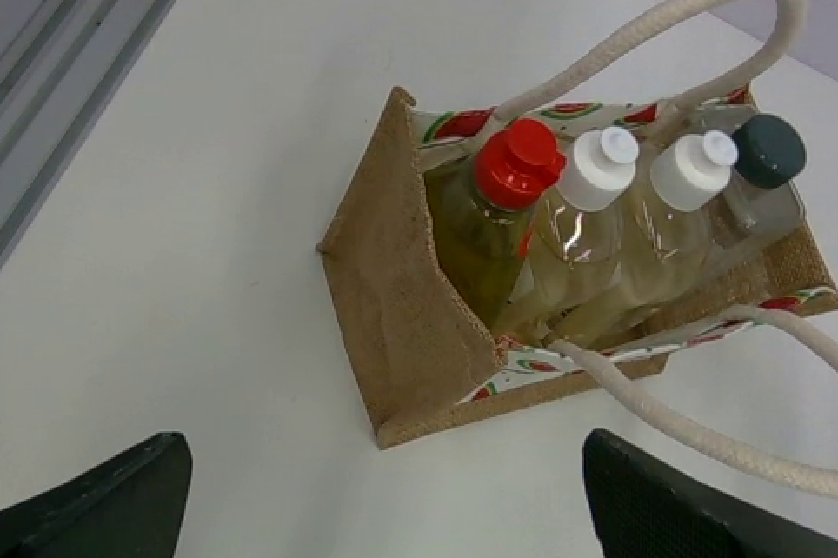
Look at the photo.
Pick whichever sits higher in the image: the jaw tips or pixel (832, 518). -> The jaw tips
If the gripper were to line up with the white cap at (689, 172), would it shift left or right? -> Right
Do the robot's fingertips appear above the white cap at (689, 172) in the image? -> No
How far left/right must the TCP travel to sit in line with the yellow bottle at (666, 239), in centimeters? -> Right by 14 cm
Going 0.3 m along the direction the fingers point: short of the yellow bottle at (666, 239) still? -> No
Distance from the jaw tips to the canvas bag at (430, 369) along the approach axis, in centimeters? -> 13 cm
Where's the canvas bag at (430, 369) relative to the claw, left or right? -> Right
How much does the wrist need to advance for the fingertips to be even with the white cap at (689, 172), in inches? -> 7 in
